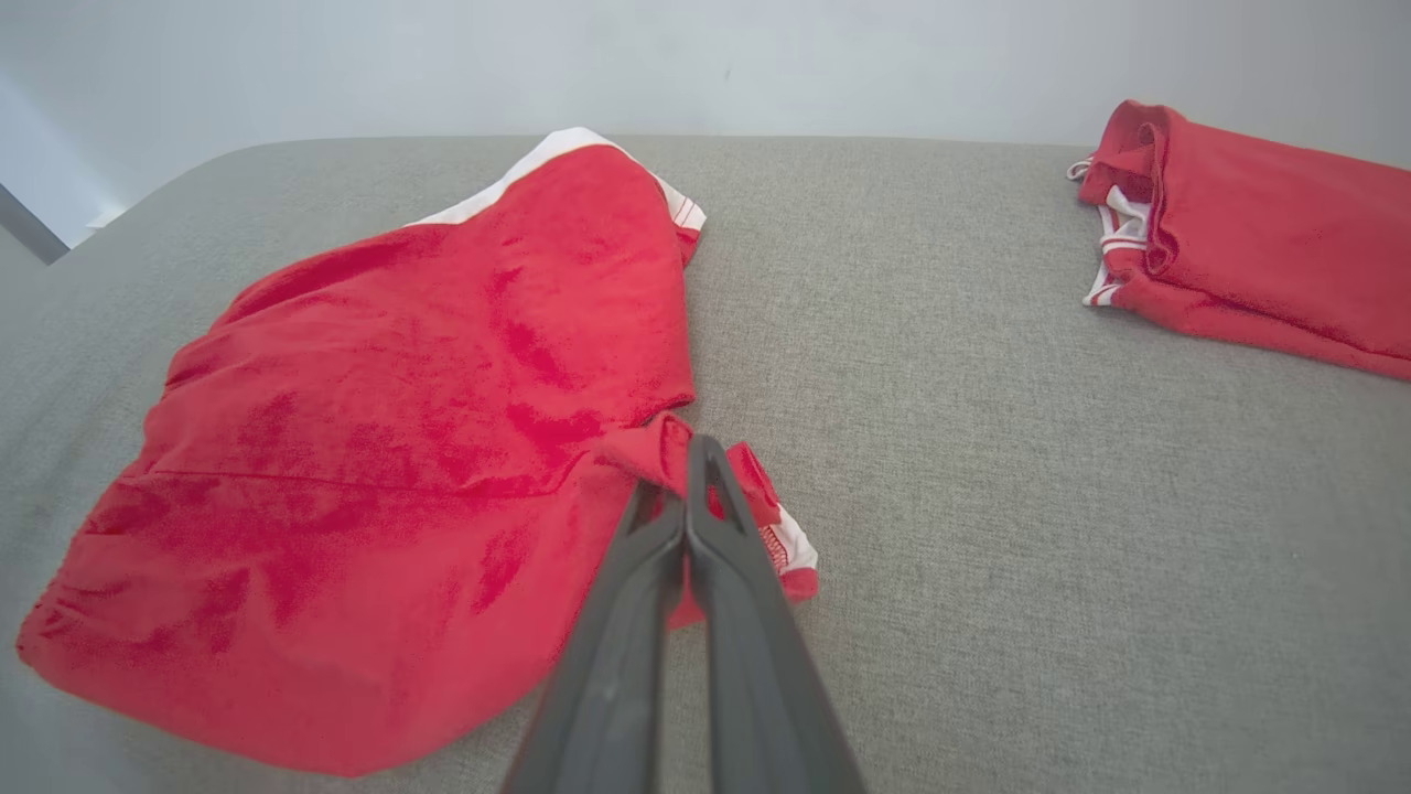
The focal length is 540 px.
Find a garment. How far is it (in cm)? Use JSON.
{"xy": [419, 441], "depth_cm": 21.5}
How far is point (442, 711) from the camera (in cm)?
15.8
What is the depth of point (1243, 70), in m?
0.420
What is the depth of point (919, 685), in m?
0.169
